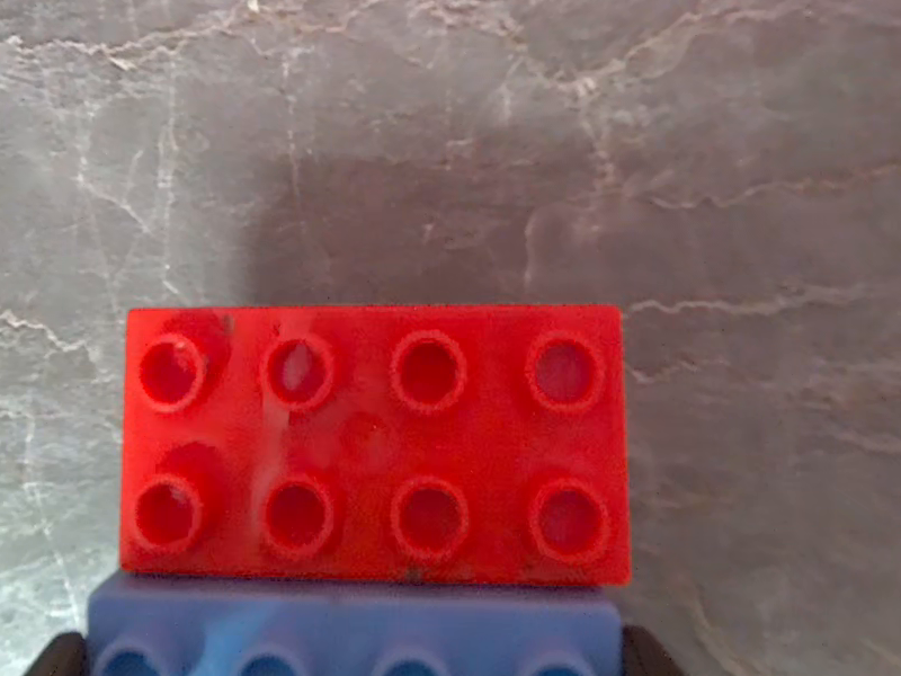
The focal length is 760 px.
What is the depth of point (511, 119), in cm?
13.5
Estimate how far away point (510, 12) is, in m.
0.137
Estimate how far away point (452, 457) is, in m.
0.092
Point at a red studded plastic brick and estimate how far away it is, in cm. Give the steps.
Position in the image: (335, 442)
Edges: (123, 446), (624, 446)
Apparent size = 624 - 123 = 501 px
Physical size: about 6.2 cm
Depth = focal length * physical size / apparent size = 760 * 6.2 / 501 = 9.4 cm
